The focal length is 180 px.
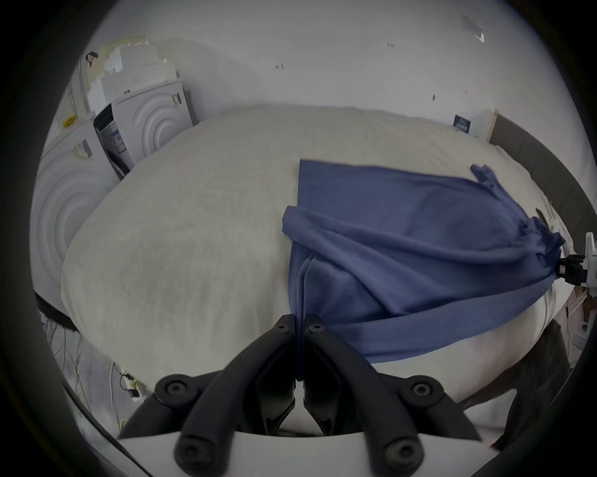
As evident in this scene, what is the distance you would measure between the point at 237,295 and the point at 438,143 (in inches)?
28.44

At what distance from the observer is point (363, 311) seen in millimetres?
136

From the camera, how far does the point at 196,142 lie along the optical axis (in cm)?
46.0

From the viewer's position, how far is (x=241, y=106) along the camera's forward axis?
88.5 centimetres

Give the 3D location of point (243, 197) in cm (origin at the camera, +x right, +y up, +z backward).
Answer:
(-8.1, 6.1, -24.8)

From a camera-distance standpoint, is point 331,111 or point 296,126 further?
point 331,111

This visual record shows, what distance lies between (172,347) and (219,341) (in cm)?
5.6

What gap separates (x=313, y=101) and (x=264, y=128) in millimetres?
654

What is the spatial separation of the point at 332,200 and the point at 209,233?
0.166 m

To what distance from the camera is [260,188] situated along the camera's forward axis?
0.849 ft

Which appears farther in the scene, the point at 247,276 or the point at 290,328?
the point at 247,276

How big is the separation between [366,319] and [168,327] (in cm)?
19.2

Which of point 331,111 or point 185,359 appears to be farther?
point 331,111

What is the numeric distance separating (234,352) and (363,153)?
394 mm

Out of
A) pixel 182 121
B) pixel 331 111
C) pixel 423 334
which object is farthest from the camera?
pixel 182 121

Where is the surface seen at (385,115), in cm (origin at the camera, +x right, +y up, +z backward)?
(42.4, 61.1, -66.0)

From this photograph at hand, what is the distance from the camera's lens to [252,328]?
0.138 metres

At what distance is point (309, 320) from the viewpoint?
0.319 ft

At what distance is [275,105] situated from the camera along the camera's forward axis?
2.709 feet

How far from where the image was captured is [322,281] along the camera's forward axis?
0.148 meters

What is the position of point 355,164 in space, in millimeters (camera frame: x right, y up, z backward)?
(104, 139, -298)

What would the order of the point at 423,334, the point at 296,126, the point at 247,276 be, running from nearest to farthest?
1. the point at 423,334
2. the point at 247,276
3. the point at 296,126

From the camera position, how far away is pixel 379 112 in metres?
0.708
